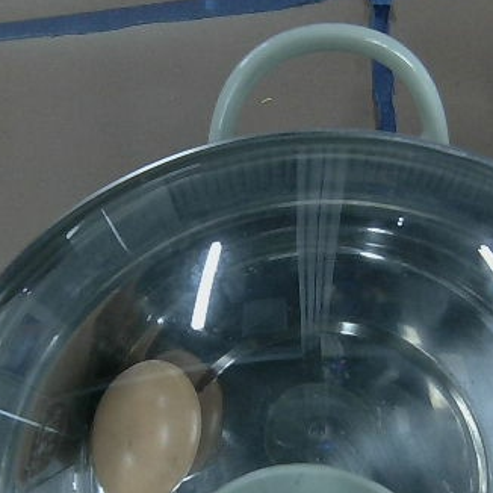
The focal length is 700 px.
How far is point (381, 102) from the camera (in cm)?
31.9
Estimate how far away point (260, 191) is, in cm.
22.0
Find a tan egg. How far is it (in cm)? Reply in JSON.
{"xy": [145, 433], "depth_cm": 26.6}
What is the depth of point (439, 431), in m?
0.28
